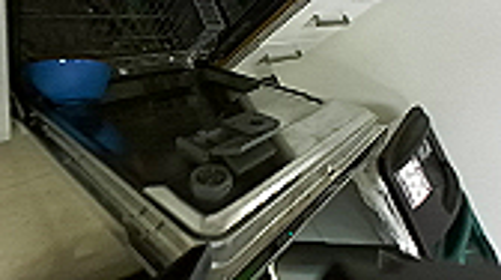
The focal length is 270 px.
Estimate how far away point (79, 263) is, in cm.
77.8
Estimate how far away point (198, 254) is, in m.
0.11
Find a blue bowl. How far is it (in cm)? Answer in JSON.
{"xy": [70, 81], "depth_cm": 58.9}
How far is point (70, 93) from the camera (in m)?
0.59
